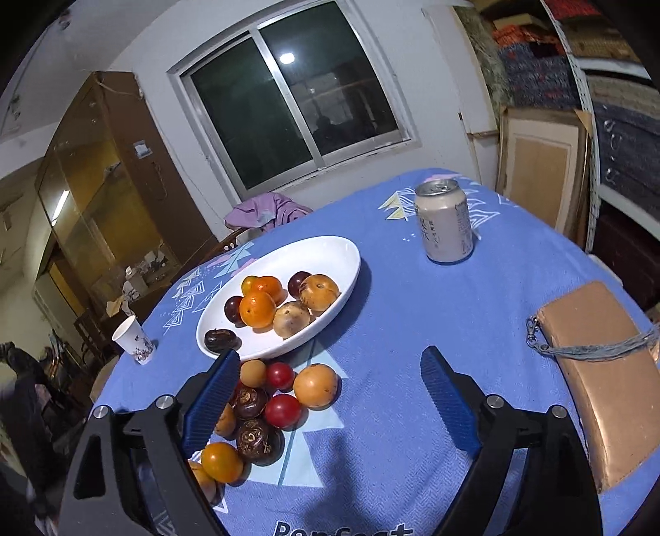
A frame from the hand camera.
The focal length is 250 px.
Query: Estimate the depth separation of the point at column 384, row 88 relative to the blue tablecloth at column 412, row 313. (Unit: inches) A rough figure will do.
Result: 34
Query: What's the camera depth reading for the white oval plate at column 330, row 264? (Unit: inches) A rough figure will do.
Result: 15
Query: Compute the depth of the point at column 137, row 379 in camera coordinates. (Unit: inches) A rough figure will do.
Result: 14
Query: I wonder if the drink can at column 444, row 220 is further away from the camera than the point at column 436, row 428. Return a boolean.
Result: True
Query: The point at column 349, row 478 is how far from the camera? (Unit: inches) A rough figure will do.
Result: 6
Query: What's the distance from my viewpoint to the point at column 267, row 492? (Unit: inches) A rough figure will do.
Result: 6
